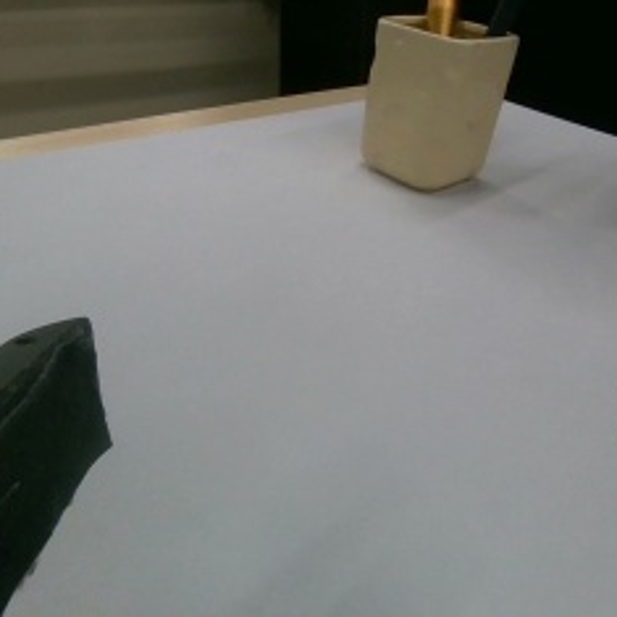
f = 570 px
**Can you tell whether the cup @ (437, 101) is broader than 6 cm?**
yes

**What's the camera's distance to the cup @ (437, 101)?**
approx. 388 mm

